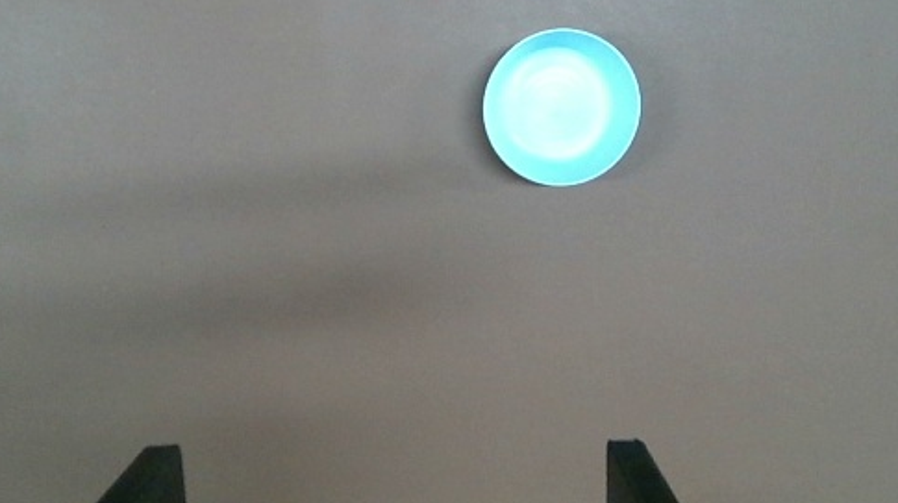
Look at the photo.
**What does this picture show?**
A light-blue round dish on a plain grey-brown surface, with two dark gripper fingertips at the bottom edge.

**What is the fingertip distance to the blue bowl @ (563, 108)?**
About 45 centimetres

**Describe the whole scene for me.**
The camera is looking down at a plain grey-brown surface with some soft shadows across the left side. A single light-blue round dish sits toward the top, right of center. Two dark gripper fingers poke in from the bottom edge, and nothing is held between them.

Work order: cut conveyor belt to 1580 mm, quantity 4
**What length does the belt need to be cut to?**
1580 mm

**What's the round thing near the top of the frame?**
It looks like a small, shallow light-blue bowl or dish.

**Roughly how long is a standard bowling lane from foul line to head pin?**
60 feet, about 18.3 m

